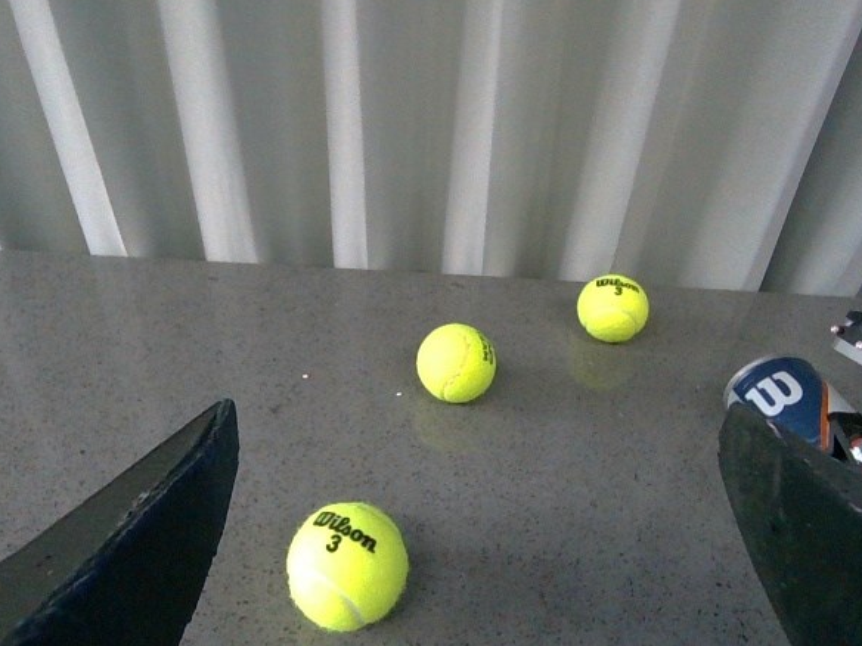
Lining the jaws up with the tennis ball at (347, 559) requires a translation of 4.7 cm to the left and 20.4 cm down.
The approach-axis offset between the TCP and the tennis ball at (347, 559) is 12.4 cm.
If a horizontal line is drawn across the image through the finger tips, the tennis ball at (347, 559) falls below it.
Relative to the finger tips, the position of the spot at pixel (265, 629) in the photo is lower.
